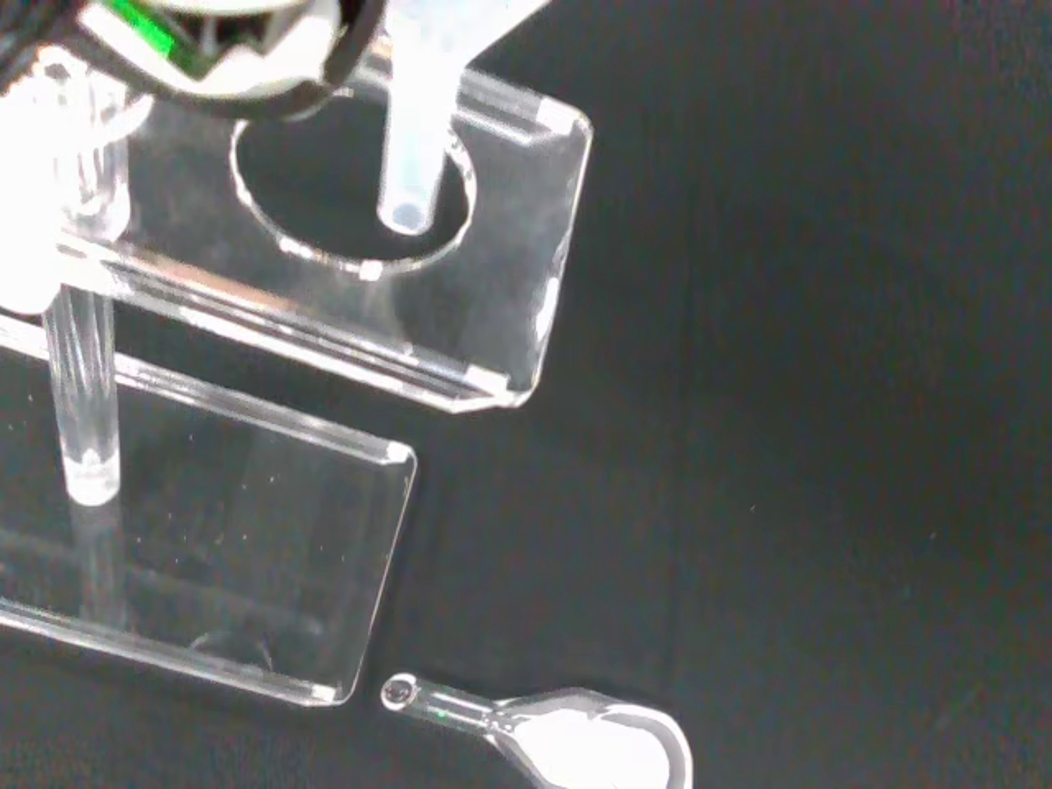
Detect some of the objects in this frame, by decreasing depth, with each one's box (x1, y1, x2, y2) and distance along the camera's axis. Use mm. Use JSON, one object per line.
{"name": "clear plastic funnel", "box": [381, 674, 694, 789], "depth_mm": 338}
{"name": "clear glass tube", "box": [36, 48, 130, 240], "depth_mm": 179}

